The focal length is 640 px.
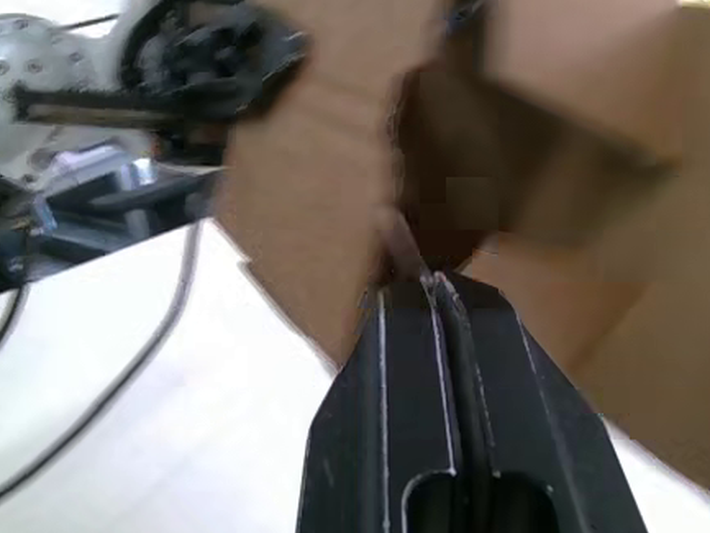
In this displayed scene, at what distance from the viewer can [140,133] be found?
215mm

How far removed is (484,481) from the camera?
0.197 feet

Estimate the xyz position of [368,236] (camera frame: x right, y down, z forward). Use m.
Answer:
(0.003, -0.005, 0.118)

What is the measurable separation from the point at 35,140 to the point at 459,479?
0.865 ft

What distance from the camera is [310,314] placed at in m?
0.140

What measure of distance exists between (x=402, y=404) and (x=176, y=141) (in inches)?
6.33

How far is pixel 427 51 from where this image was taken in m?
0.102

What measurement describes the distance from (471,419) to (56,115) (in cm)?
17.6

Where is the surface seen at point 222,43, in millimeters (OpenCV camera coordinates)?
(-35, -59, 171)

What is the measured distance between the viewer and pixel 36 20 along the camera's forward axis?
0.896ft

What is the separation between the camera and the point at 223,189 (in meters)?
0.192

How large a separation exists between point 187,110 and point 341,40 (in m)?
0.079

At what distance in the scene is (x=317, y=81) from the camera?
0.136 m

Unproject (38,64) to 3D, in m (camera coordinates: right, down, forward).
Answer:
(-0.127, -0.081, 0.265)

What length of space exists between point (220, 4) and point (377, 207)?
0.111 meters

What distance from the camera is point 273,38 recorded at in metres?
0.152

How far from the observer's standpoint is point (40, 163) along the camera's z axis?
28.0 cm
